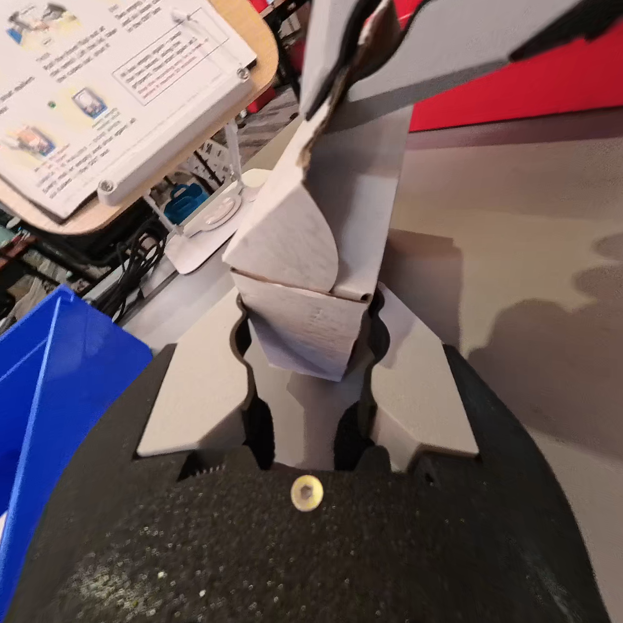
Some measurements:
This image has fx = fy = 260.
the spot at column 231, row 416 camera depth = 6.8 cm
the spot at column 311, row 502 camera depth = 5.3 cm
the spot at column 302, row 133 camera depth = 9.9 cm
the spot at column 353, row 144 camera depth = 12.3 cm
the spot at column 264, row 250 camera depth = 8.8 cm
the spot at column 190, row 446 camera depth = 6.1 cm
